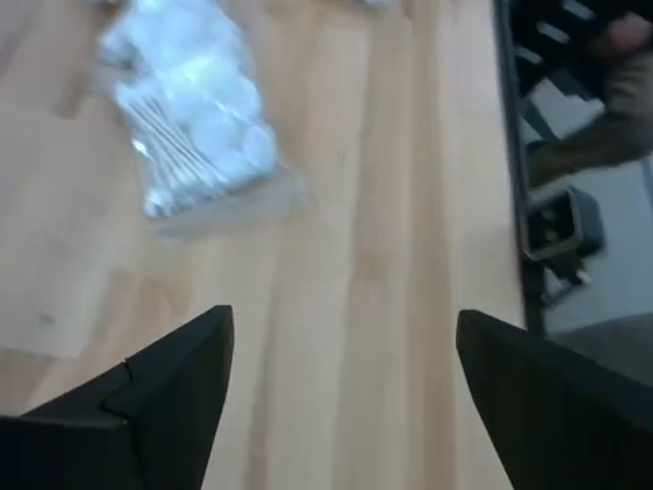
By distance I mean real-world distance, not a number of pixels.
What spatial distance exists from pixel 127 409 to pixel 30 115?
0.787 feet

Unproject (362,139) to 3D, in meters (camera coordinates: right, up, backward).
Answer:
(0.026, 0.077, -0.326)

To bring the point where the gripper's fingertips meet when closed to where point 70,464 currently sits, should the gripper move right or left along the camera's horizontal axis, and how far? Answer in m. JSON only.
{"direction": "left", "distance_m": 0.032}

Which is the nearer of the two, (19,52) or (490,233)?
(19,52)

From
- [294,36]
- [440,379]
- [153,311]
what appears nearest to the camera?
[153,311]

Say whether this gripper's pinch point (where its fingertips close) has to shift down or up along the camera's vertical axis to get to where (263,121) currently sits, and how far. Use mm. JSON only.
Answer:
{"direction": "up", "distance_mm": 96}

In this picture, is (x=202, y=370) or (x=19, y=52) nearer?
(x=202, y=370)

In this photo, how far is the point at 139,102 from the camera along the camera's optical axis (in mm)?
244

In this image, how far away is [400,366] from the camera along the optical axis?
26.9 cm

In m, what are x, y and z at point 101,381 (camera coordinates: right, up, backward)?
(-0.035, -0.021, -0.066)

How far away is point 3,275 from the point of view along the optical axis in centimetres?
20.0

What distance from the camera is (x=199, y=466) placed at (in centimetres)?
8.3

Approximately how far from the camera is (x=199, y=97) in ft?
0.82

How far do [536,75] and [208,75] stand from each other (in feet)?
2.04

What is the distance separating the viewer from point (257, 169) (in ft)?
0.86

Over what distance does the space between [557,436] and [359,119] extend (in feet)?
0.95

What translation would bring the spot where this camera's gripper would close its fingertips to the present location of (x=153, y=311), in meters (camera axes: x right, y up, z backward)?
(-0.094, -0.014, -0.112)

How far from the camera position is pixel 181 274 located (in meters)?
0.23

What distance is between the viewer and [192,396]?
0.255 feet

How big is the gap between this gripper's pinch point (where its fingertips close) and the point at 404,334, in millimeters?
178

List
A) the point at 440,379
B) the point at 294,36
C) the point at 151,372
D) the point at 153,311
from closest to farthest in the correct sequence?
the point at 151,372 → the point at 153,311 → the point at 440,379 → the point at 294,36

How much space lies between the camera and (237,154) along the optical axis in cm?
25.6

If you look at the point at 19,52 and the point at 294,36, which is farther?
the point at 294,36

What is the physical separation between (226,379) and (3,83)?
0.24 m

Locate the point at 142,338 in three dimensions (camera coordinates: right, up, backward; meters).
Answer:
(-0.092, -0.047, -0.215)

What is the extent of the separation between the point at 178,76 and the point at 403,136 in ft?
0.56

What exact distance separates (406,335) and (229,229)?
0.13 meters
